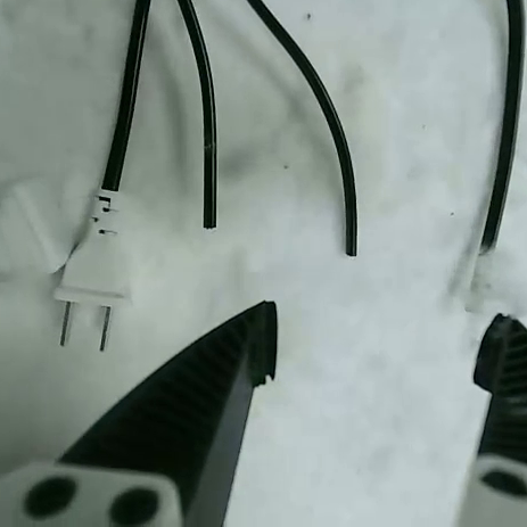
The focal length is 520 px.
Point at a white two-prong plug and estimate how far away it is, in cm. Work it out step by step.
Position in the image: (95, 279)
Opposite edges: (68, 260), (129, 284)
Apparent size = sqrt((129 - 68)^2 + (284 - 260)^2) = 66 px
Physical size: about 2.2 cm
Distance from the camera = focal length * physical size / apparent size = 520 * 2.2 / 66 = 17.3 cm
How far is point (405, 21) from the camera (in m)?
0.179
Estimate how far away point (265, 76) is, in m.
0.178
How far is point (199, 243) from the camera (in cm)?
18.2
